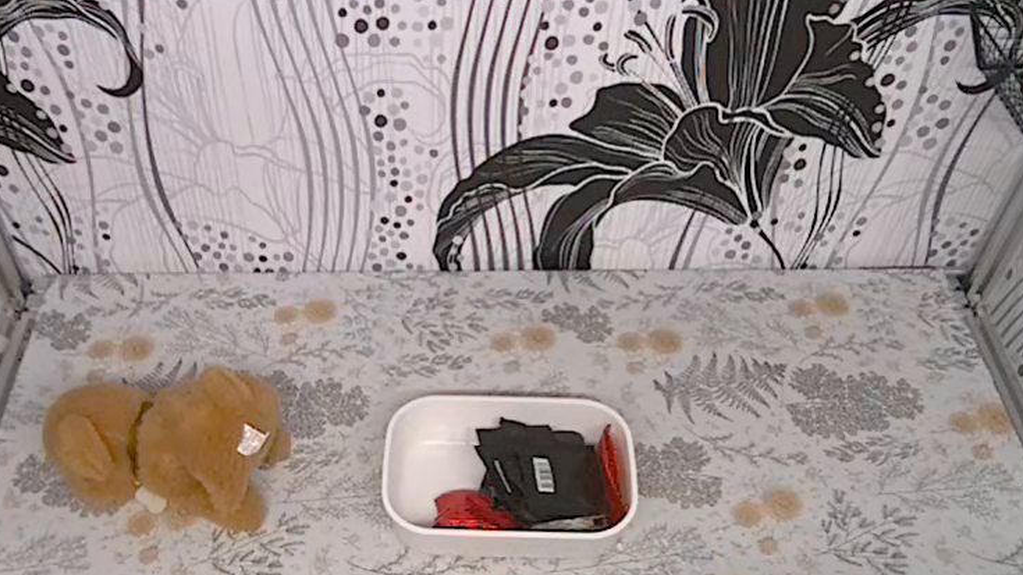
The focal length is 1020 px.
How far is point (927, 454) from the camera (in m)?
1.075
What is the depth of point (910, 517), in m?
1.027
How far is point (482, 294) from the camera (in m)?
1.233
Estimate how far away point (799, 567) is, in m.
0.992
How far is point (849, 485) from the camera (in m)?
1.053
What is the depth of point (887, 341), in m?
1.179
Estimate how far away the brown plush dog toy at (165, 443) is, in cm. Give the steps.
Edge pixels: (151, 508), (179, 378)
Real span ≈ 13.3 cm
Span in the image = √((179 - 151)² + (508 - 378)²) = 133 px
Depth = focal length × real span / span in the image = 1020 × 13.3 / 133 = 102.0 cm
